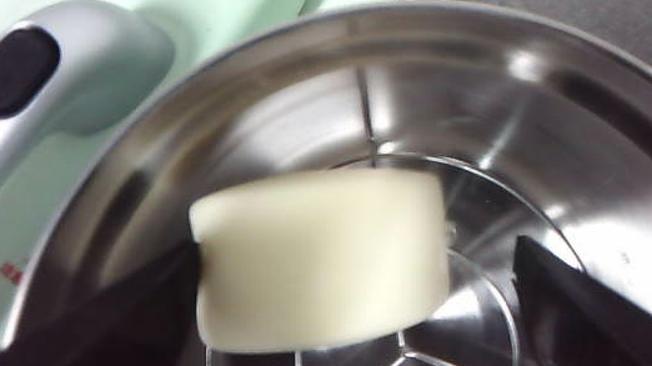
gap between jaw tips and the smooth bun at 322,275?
0.4 inches.
